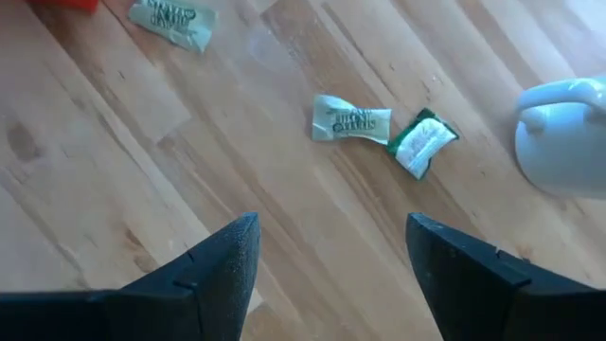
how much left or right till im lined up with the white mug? Right: 15.3 cm.
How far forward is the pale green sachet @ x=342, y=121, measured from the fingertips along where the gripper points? 13.7 cm.
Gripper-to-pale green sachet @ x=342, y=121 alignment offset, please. Right: 1.5 cm, then up: 0.9 cm.
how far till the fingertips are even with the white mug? 9.8 cm.
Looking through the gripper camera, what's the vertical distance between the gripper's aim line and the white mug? Up: 1.0 cm.
